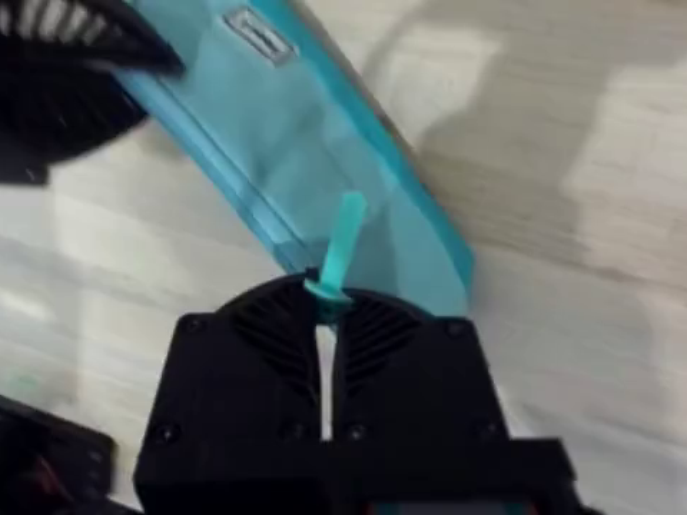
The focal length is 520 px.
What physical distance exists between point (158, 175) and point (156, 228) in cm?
3.6

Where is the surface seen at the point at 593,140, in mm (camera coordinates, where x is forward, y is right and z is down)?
(273, 128, -60)

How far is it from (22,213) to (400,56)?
0.932 feet

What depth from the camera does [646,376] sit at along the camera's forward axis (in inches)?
12.24

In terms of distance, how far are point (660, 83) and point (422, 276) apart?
5.86 inches

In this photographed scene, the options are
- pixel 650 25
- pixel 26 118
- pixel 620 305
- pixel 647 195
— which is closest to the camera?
pixel 26 118

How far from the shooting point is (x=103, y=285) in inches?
14.57

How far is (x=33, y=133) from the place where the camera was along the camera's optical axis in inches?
7.37

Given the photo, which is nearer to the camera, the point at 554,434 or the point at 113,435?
the point at 554,434

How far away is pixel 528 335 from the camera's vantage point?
0.317m

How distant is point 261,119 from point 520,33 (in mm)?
140

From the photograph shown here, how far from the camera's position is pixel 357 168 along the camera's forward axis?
0.246m

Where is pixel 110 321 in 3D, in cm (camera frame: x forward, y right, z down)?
(38.0, -17.2, 4.7)

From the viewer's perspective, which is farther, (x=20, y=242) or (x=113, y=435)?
(x=113, y=435)

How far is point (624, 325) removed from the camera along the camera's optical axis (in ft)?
0.993

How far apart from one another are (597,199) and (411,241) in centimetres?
10.8

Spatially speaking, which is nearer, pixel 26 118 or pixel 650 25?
pixel 26 118

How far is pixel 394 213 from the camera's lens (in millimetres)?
251

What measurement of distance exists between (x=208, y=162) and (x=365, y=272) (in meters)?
0.084

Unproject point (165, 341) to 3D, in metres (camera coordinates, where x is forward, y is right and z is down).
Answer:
(0.376, -0.129, 0.061)

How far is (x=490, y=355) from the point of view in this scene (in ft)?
1.070

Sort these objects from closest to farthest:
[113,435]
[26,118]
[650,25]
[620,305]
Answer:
[26,118] → [650,25] → [620,305] → [113,435]

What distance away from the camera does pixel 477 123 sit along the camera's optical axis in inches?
11.08
